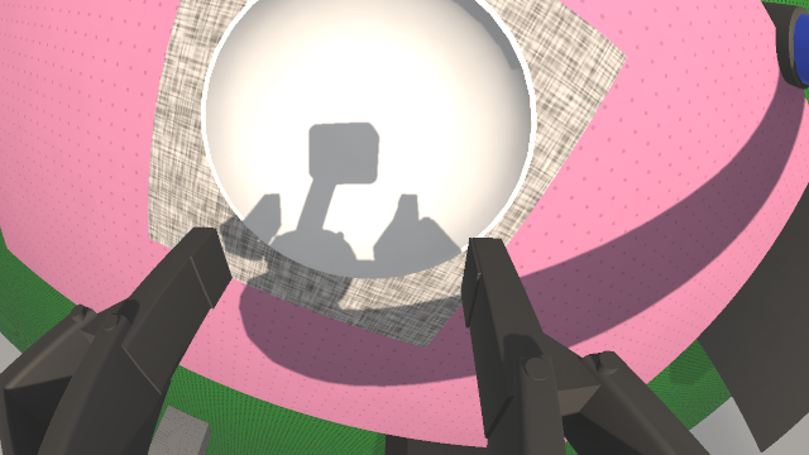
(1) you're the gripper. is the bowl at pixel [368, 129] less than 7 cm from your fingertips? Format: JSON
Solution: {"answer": false}
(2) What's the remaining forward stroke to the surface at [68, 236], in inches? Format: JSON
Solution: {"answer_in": 5.0}
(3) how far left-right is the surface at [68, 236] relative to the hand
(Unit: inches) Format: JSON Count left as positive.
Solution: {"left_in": 15.7}
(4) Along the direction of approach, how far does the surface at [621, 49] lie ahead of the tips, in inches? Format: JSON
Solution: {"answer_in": 5.5}
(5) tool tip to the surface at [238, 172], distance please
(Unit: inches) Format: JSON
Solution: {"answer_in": 5.1}
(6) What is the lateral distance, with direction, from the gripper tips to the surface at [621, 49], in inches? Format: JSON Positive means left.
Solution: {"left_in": -6.5}
